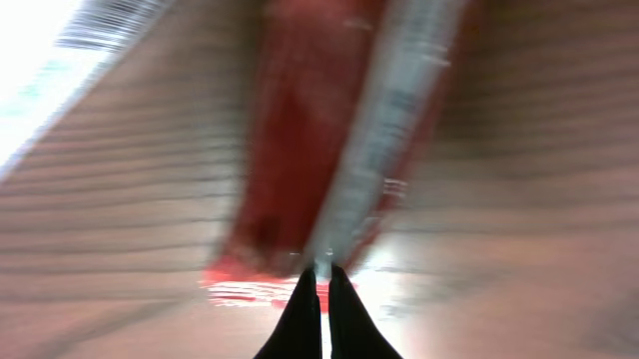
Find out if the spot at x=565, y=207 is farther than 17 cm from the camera nope
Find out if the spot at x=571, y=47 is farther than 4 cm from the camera yep
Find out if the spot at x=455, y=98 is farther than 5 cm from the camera yep
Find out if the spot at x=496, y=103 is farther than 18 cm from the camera nope
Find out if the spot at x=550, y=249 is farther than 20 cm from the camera nope
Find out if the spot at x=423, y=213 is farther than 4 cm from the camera yep
